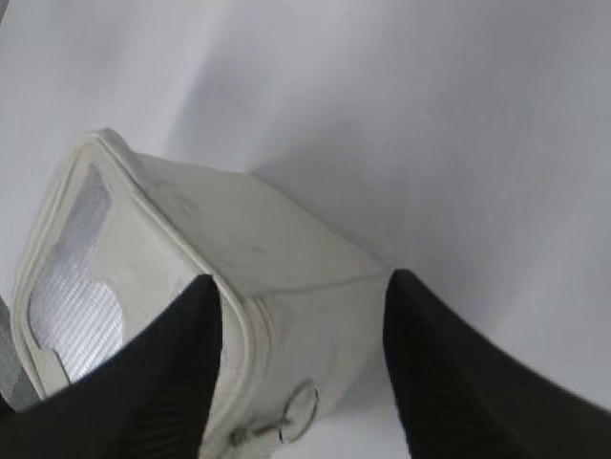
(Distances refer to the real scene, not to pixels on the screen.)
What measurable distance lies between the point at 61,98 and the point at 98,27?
0.083 m

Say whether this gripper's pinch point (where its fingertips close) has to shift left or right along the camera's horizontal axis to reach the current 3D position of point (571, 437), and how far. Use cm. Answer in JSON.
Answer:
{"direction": "right", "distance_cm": 3.3}

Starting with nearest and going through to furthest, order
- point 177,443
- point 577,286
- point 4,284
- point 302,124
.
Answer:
1. point 177,443
2. point 577,286
3. point 302,124
4. point 4,284

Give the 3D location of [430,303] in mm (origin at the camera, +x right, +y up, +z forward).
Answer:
(26, -19, 99)

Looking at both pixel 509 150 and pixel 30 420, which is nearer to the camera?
pixel 30 420

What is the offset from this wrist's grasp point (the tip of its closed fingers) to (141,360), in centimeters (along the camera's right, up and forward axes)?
(-2.7, 0.0, -4.0)

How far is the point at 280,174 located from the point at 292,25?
9.8 centimetres

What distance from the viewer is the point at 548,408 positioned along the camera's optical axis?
6.4 cm

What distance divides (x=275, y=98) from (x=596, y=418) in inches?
11.13

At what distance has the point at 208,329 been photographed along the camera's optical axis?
0.349ft

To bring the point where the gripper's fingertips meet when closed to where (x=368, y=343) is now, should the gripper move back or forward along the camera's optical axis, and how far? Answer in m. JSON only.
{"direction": "forward", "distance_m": 0.130}

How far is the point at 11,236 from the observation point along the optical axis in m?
0.512

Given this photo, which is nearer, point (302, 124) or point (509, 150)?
point (509, 150)

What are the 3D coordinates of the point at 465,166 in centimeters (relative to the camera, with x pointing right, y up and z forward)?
(8.0, 2.3, 23.8)

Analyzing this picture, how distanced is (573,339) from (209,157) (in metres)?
0.258

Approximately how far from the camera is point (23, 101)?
0.515 metres

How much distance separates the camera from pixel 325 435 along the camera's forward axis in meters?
0.273

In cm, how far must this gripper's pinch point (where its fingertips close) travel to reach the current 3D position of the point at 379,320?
14.2

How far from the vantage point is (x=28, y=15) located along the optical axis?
0.523 m

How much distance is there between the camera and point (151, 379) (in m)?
0.075

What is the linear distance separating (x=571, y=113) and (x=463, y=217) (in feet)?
0.218

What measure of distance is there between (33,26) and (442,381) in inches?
23.08

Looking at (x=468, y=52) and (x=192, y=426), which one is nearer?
(x=192, y=426)

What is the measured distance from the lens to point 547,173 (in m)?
0.217

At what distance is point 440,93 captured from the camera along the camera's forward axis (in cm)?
24.8

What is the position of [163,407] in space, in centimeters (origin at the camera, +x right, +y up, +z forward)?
(-2.4, -3.2, 7.7)

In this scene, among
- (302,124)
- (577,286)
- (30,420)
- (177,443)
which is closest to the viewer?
(30,420)
